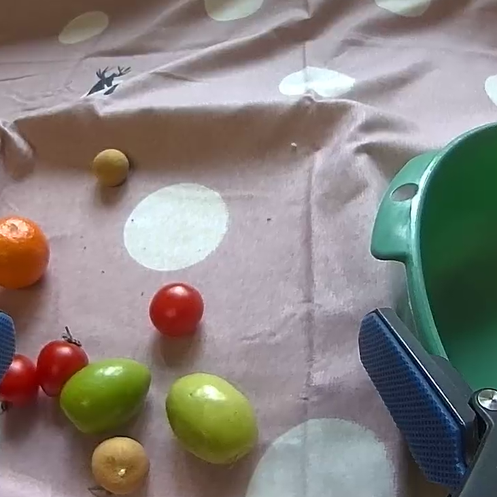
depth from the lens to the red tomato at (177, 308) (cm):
21
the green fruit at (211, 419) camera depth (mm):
153
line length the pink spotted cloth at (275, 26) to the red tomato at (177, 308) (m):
0.31
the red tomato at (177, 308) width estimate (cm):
3
